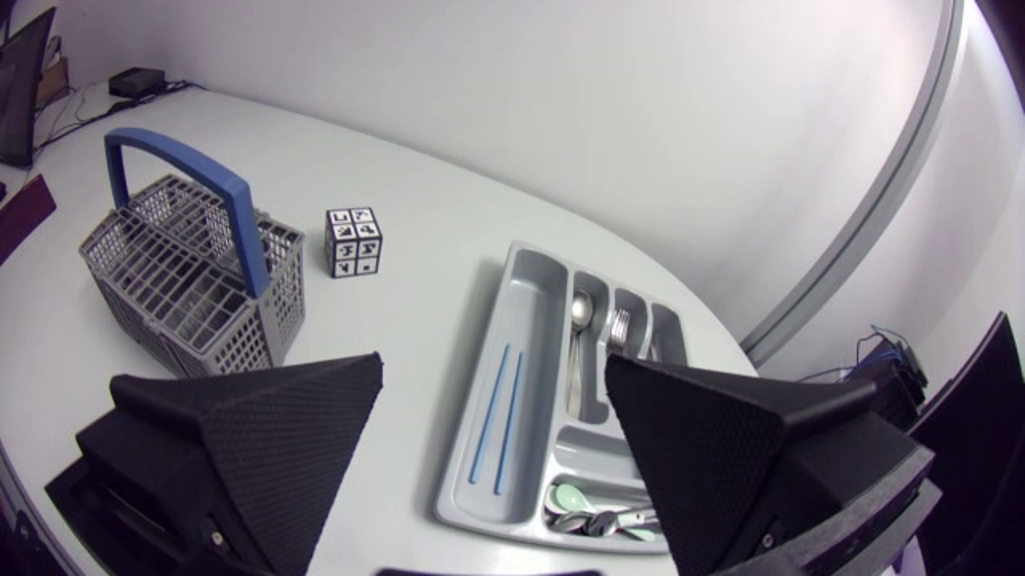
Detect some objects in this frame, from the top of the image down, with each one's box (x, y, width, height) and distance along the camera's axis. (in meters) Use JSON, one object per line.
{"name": "black and white cube", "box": [325, 208, 58, 70], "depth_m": 0.391}
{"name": "gray cutlery tray", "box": [436, 243, 251, 311], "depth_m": 0.345}
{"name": "metal spoon", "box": [567, 290, 27, 129], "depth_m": 0.495}
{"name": "metal fork", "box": [609, 309, 22, 46], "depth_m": 0.494}
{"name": "light green spoon", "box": [545, 483, 110, 59], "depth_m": 0.291}
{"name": "metal spoon", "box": [583, 507, 75, 31], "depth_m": 0.284}
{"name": "metal spoon", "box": [549, 510, 44, 23], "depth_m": 0.273}

